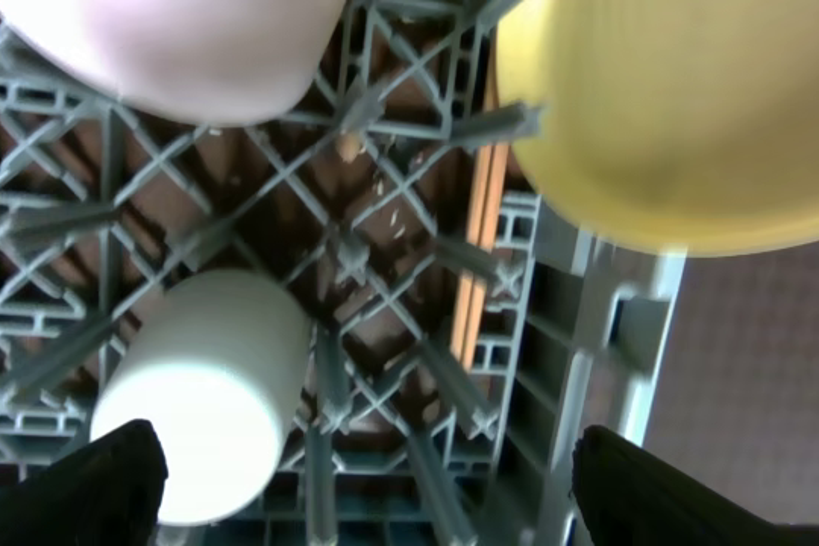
Query: Could you work out the full three-part move from my fingertips to the whitish bowl located at (170, 53)?
A) left 5.3 centimetres; down 6.7 centimetres; forward 7.4 centimetres
B) right 5.3 centimetres; up 6.7 centimetres; forward 7.4 centimetres
C) right 5.3 centimetres; down 6.7 centimetres; forward 7.4 centimetres
D) left 5.3 centimetres; up 6.7 centimetres; forward 7.4 centimetres
Result: D) left 5.3 centimetres; up 6.7 centimetres; forward 7.4 centimetres
Query: In this image, is the plate located at (684, 122) less than 32 centimetres from the tips of the fingers?
A) Yes
B) No
Result: A) Yes
Query: Measure the sideways offset of the chopsticks located at (492, 203) from the jaws.
A) right 5.8 centimetres
B) left 5.8 centimetres
Result: A) right 5.8 centimetres
Query: How far must I push the gripper forward so the fingertips line up with the chopsticks located at (492, 203)?
A) 10.1 centimetres
B) 23.0 centimetres
C) 15.2 centimetres
D) 6.7 centimetres
Result: C) 15.2 centimetres
Query: how far to the cup located at (200, 410) from the fingertips
A) 1.4 centimetres
B) 3.2 centimetres
C) 6.9 centimetres
Result: C) 6.9 centimetres
